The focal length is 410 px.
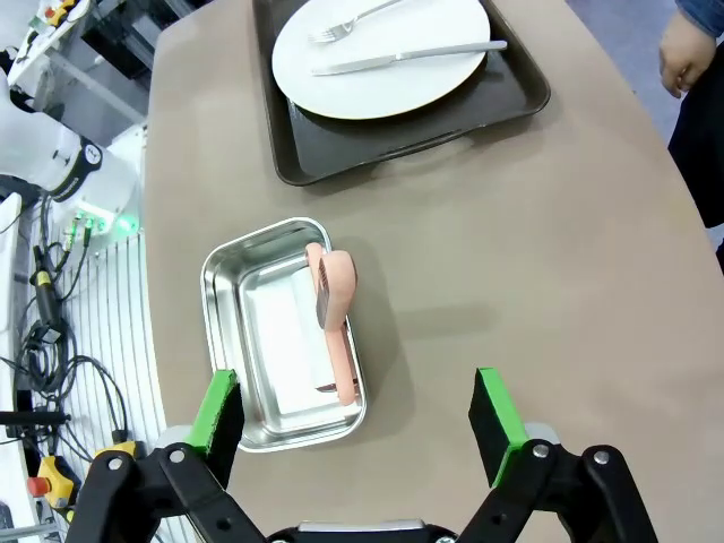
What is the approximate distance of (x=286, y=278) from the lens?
39.0 centimetres

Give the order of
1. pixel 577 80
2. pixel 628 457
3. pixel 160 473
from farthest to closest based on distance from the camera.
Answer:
pixel 577 80 → pixel 628 457 → pixel 160 473

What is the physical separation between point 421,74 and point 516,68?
103 millimetres

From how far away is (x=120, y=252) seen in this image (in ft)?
2.046

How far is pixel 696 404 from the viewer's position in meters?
0.283

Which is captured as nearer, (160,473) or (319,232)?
(160,473)

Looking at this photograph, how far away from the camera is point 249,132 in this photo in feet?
1.422

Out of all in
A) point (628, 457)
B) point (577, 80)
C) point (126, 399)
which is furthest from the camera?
point (126, 399)

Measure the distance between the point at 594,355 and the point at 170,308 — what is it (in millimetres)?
425

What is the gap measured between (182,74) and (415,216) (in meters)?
0.387

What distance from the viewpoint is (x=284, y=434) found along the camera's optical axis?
1.160 ft

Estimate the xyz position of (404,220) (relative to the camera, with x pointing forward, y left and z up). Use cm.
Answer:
(37.6, -3.8, 5.4)

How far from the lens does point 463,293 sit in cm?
35.2

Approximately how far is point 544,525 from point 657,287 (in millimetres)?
240

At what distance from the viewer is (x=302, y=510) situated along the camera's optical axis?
1.132 ft

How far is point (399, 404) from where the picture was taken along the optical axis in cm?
34.6

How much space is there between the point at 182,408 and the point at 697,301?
0.530 m

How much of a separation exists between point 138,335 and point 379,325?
0.438 meters

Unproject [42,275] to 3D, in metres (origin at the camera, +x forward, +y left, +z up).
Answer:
(0.636, 0.633, 0.006)

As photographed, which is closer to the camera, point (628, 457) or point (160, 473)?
point (160, 473)

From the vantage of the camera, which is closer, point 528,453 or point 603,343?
point 528,453

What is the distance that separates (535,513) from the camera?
0.302 metres

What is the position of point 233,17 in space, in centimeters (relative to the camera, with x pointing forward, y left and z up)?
(48.3, 18.5, 37.1)
